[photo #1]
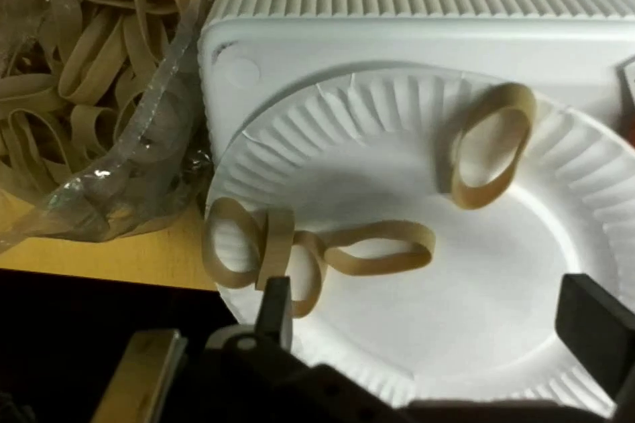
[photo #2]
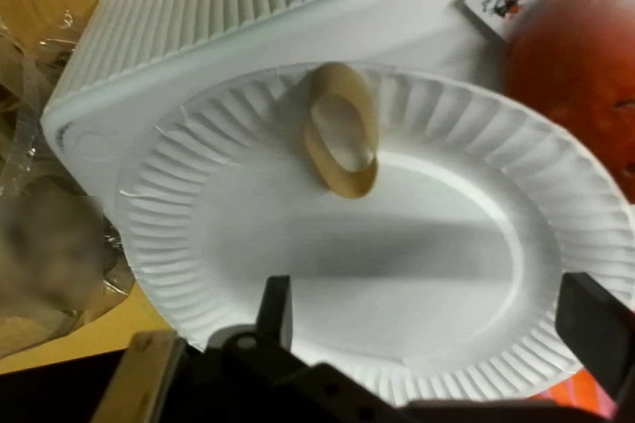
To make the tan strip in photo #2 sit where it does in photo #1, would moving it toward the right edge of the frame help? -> Yes
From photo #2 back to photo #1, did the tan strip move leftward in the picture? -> No
